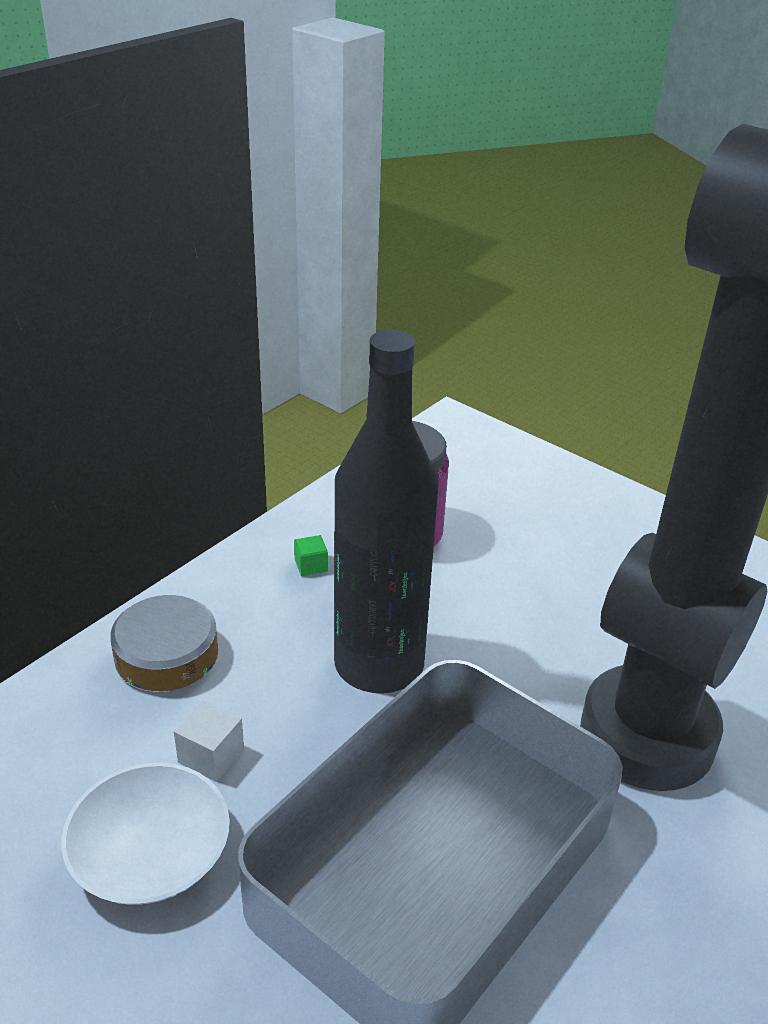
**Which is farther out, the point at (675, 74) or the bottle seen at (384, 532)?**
I think the point at (675, 74).

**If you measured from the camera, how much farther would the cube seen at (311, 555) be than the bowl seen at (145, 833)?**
The cube seen at (311, 555) sits 21.1 cm further back.

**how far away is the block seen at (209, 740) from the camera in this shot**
The depth is 76.3 cm.

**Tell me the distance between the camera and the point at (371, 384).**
Maybe 71.0 cm.

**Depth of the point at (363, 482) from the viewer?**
Roughly 73.6 cm.

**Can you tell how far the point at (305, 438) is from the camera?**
Its depth is about 256.2 cm.

